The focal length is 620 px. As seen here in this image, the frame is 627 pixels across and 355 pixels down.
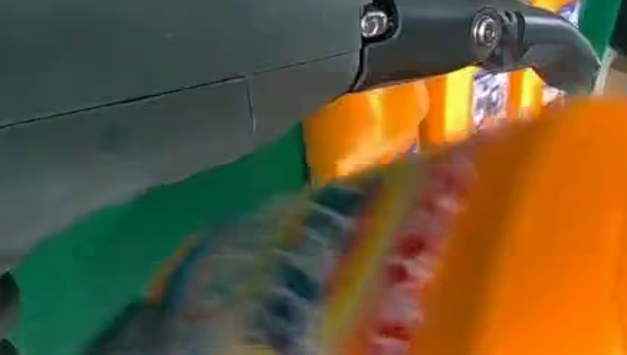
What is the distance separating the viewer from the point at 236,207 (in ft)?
1.253

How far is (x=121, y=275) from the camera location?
0.338 metres

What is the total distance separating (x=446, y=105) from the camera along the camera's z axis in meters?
0.446

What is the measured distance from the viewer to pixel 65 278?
31.2 centimetres
